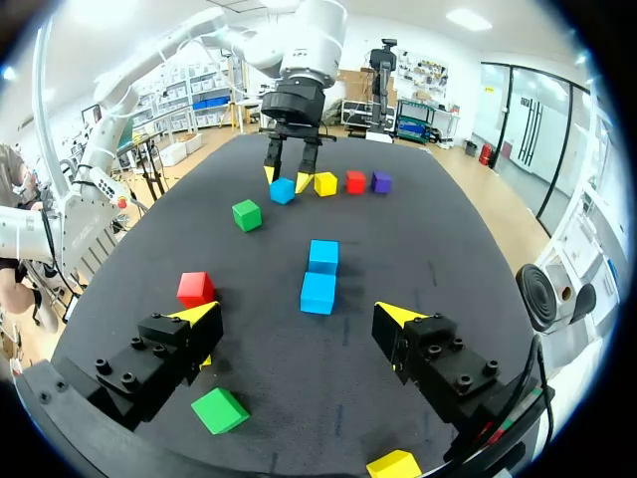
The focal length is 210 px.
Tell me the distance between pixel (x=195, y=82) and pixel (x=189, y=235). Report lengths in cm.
around 503.9 centimeters
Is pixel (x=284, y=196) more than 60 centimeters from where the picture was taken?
no
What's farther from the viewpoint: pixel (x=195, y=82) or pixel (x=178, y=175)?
pixel (x=195, y=82)
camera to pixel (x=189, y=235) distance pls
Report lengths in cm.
around 28.3 centimeters
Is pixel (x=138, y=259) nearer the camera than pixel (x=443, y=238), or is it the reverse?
pixel (x=138, y=259)
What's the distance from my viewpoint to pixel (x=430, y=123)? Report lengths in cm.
around 321.9 centimeters
